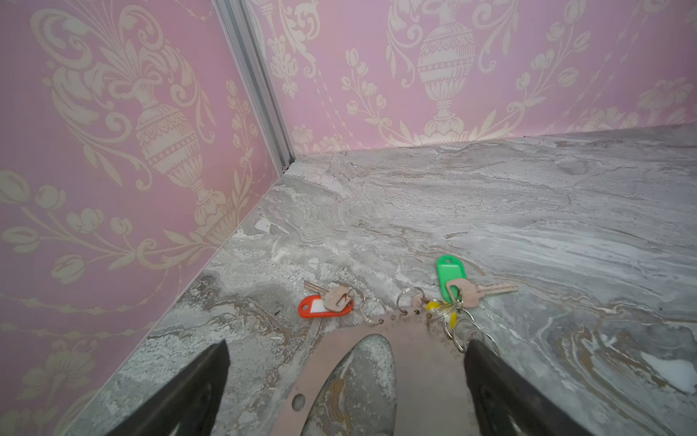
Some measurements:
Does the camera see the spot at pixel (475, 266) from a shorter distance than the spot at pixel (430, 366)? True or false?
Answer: false
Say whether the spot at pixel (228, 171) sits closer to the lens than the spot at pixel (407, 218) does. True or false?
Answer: false
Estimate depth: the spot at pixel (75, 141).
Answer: 23.4cm
